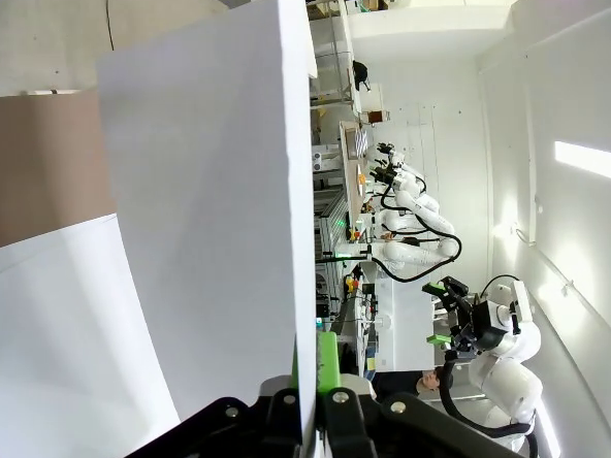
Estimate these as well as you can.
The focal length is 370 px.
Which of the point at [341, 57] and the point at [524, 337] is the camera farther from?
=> The point at [341, 57] is the more distant one.
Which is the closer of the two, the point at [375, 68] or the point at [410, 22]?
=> The point at [410, 22], it seems.
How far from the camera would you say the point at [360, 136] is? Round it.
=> It's roughly 2.4 m from the lens.
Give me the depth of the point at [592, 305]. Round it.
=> Looks like 2.2 m.
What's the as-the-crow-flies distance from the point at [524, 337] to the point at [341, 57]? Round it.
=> approx 3.4 m
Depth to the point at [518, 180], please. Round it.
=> The camera is 3.5 m from the point at [518, 180].
